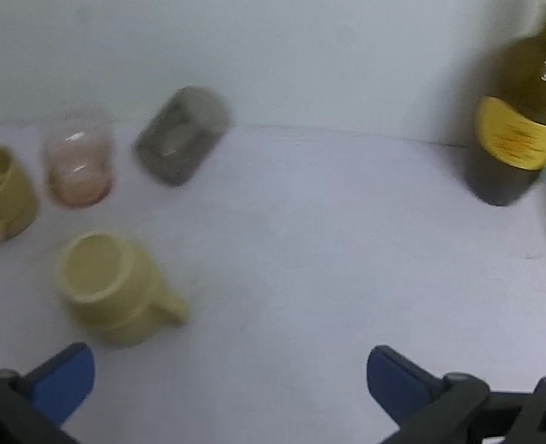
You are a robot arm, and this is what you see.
If I'm looking through this camera, how far away is the wine bottle, in cm?
31.3

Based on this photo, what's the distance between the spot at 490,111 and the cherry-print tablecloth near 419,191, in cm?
no cherry-print tablecloth visible

